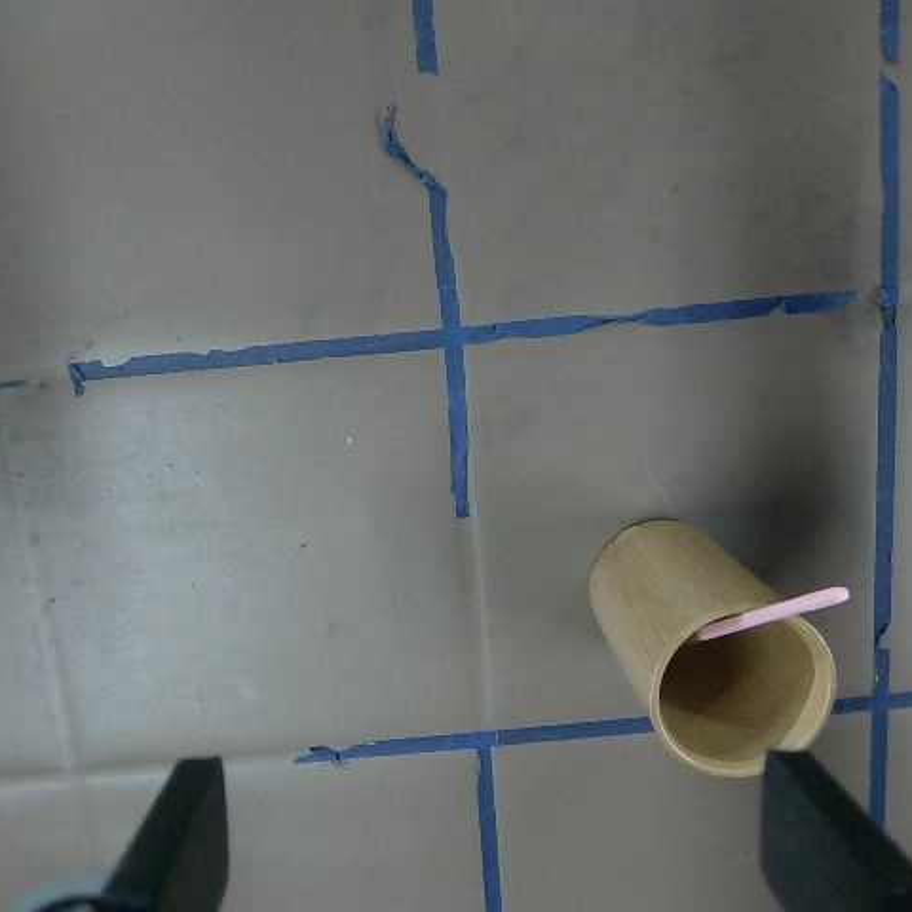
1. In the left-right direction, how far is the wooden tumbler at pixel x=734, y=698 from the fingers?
Right 0.142 metres
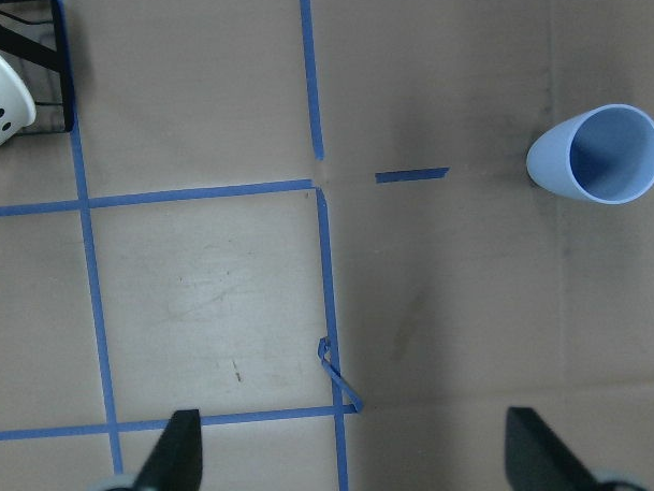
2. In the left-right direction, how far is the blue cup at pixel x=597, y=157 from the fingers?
Right 0.250 metres
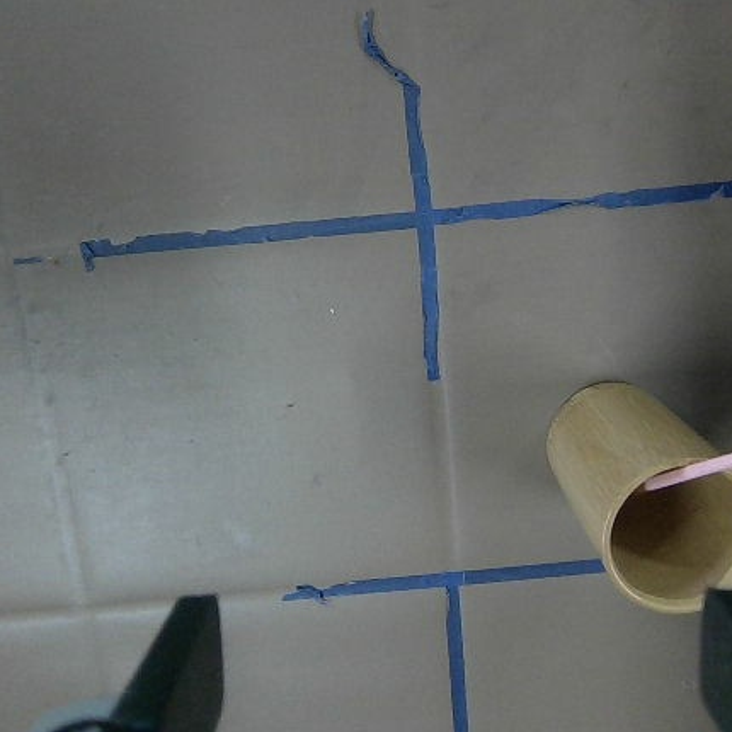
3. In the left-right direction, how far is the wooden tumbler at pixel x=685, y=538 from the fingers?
Right 0.145 metres
